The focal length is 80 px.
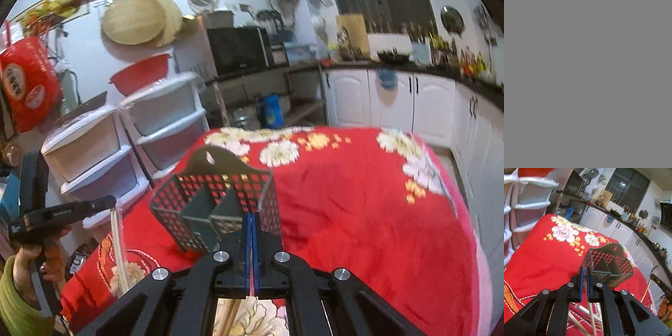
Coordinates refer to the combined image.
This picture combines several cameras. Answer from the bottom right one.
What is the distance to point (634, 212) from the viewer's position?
182.7 cm

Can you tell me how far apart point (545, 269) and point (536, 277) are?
46 mm

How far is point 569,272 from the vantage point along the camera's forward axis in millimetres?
274

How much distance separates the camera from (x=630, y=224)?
181.5 cm

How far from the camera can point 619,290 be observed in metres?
0.301

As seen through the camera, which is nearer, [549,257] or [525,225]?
[549,257]

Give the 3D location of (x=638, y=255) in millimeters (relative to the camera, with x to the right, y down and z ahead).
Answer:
(875, 58, 1174)

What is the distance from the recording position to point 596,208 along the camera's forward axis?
1547 mm

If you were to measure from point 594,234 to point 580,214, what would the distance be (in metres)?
1.321

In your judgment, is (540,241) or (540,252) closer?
(540,252)

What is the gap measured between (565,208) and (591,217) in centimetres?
98.5

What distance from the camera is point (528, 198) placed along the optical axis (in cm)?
29.3

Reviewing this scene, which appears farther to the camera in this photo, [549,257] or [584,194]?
[584,194]

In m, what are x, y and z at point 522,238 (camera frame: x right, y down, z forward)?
(-0.475, -0.098, 0.429)

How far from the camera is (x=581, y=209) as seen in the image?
1.590 m

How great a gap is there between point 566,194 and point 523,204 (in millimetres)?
466

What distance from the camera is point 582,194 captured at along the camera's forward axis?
986 millimetres

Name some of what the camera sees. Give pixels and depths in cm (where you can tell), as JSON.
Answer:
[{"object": "dark lattice utensil basket", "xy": [605, 263], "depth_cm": 23.9}, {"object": "red flowered cloth", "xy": [543, 258], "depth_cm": 26.1}, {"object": "thin pale chopstick", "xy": [590, 314]}]
